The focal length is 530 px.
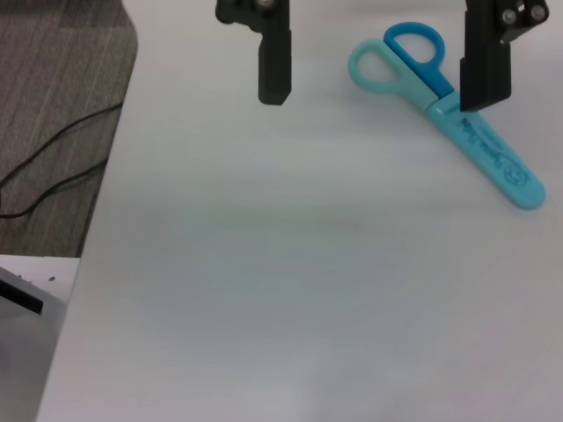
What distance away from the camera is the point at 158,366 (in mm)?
232

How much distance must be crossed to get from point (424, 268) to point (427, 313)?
20 millimetres

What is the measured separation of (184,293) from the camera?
0.803 ft

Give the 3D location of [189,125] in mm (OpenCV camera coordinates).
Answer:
(-53, -47, 286)

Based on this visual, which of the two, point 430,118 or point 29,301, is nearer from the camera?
point 430,118

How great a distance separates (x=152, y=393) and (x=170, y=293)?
4.4cm

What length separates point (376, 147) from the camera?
265 mm

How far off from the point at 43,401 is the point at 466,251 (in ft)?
0.640

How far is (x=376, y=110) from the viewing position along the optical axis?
10.79 inches

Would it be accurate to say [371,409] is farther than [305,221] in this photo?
No

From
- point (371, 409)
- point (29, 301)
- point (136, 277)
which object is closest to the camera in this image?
point (371, 409)

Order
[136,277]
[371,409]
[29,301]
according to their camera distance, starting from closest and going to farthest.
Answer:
[371,409] < [136,277] < [29,301]

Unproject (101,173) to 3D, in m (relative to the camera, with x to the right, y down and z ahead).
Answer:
(-0.418, -0.087, 1.204)

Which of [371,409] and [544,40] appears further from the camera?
[544,40]

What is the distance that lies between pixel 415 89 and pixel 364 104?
0.086 ft

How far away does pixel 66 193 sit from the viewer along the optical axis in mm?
1198

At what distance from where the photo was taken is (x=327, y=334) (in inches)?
8.97

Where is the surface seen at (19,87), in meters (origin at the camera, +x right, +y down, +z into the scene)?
(-0.677, -0.317, 1.361)

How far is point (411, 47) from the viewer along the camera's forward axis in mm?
289

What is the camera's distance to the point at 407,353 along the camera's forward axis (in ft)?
0.723

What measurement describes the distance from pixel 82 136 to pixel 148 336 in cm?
113.2

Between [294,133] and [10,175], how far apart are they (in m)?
1.163

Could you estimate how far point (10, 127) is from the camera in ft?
4.282
